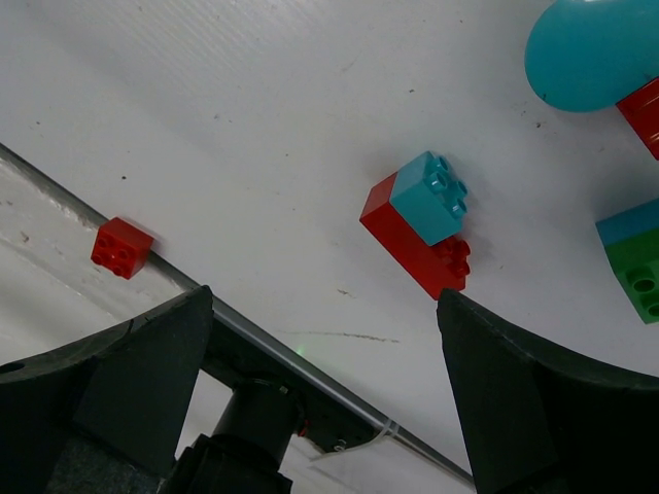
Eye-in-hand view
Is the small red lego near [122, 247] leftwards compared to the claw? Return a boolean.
True
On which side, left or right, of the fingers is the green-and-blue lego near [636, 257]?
right
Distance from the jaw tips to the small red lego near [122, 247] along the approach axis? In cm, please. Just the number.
10
